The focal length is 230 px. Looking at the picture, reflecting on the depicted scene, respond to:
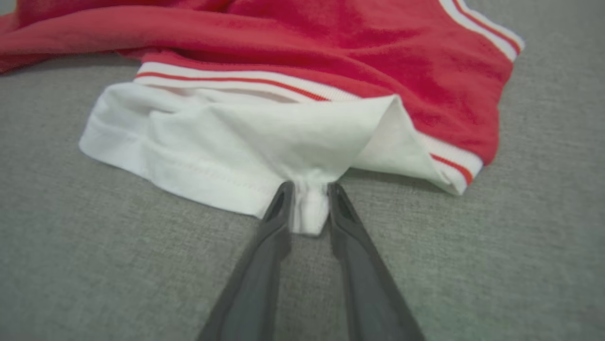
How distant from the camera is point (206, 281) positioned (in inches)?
3.31

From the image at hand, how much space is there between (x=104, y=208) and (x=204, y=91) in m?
0.070

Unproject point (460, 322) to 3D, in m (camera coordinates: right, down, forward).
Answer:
(0.049, 0.047, 0.069)

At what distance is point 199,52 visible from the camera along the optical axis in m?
0.125

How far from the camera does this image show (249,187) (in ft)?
0.319

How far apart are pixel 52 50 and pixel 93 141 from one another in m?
0.108

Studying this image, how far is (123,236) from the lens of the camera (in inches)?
3.80

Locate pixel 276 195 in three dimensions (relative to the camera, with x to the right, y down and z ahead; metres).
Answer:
(-0.009, 0.010, 0.086)

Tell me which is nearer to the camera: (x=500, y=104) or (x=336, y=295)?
(x=336, y=295)

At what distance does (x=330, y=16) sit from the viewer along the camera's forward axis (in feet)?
0.422

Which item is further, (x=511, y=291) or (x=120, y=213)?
(x=120, y=213)

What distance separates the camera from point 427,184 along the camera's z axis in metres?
0.091

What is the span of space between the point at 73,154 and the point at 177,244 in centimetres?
8.8

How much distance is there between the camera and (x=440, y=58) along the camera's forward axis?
0.104 m

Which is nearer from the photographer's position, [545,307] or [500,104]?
[545,307]

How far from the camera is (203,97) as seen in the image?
106 mm

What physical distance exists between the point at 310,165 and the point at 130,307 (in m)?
0.086

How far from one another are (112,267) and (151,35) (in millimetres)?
119

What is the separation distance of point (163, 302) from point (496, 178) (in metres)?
0.134

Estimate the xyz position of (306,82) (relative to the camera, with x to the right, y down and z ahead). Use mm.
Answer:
(2, -38, 104)

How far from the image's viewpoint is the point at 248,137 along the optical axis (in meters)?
0.095
